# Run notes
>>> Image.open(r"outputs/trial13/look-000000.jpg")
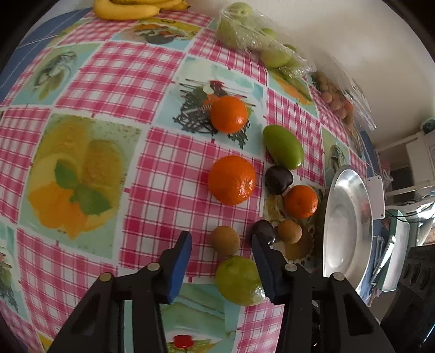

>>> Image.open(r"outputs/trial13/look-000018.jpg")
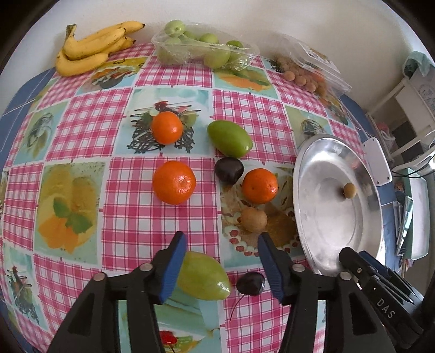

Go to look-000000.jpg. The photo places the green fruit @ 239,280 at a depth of 113 mm.
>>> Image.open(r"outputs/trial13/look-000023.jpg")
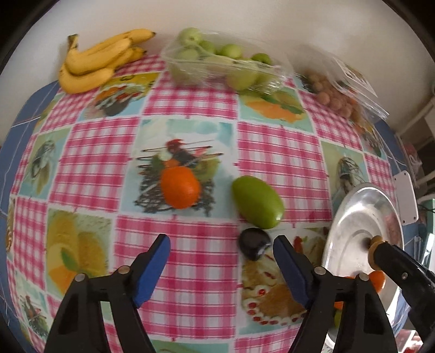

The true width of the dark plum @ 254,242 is 28 mm.
